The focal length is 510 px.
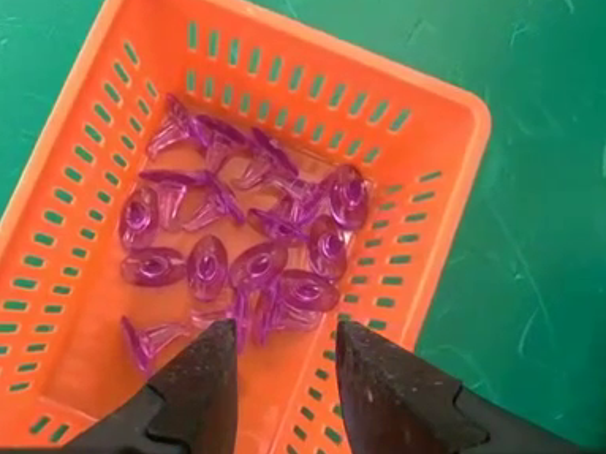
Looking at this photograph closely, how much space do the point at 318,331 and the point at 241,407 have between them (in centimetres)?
3.9

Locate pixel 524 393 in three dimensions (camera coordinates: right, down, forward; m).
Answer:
(0.084, 0.064, 0.204)

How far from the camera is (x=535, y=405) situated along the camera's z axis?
0.204 metres

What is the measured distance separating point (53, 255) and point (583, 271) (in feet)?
0.648

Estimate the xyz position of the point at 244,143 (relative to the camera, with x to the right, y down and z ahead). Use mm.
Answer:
(-23, -31, 193)

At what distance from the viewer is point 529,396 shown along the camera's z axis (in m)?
0.204

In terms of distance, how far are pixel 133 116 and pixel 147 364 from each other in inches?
3.45

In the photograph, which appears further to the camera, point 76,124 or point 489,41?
point 489,41

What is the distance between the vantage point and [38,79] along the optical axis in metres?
0.189

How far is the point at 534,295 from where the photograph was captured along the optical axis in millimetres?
210

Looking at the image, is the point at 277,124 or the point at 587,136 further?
the point at 587,136

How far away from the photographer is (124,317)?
0.177 metres

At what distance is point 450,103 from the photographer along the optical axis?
15.3 cm

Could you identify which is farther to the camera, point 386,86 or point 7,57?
point 7,57

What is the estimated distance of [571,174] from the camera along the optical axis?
0.220 metres

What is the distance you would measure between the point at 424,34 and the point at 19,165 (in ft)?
0.552

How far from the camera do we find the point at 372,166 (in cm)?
19.4

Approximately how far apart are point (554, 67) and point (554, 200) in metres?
0.055

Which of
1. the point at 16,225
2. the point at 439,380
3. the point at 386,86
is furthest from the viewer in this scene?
the point at 386,86

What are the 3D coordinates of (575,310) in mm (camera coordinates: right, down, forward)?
(105, 33, 212)

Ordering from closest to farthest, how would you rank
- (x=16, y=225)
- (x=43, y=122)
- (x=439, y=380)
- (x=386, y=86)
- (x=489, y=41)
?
1. (x=439, y=380)
2. (x=16, y=225)
3. (x=386, y=86)
4. (x=43, y=122)
5. (x=489, y=41)

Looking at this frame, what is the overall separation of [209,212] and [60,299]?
2.39 inches

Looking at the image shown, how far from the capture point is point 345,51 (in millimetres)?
149
